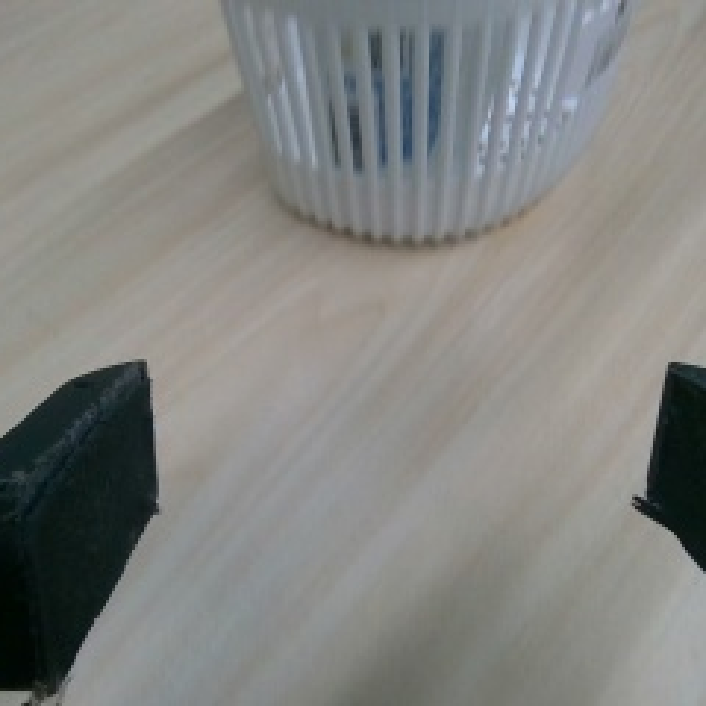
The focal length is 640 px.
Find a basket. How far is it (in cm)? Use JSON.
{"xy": [428, 119], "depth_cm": 18.7}
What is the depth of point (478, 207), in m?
0.216
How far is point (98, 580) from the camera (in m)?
0.079
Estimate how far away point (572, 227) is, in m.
0.233
